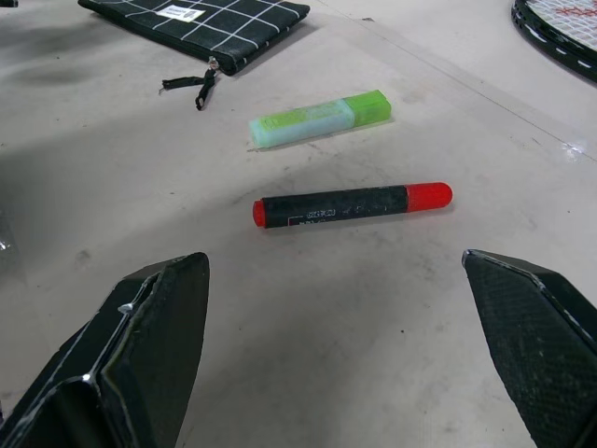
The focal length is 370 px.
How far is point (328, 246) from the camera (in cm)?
20.2
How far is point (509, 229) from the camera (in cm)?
21.2
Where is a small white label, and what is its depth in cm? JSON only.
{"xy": [185, 14], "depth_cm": 34.8}
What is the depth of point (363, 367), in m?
0.160
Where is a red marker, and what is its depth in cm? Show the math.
Pixel: (347, 204)
Edges: (253, 214), (451, 194)
Apparent span = √((451 − 253)² + (214 − 194)²) = 199 px
Real span ≈ 11.8 cm
Depth = focal length × real span / apparent span = 370 × 11.8 / 199 = 21.9 cm
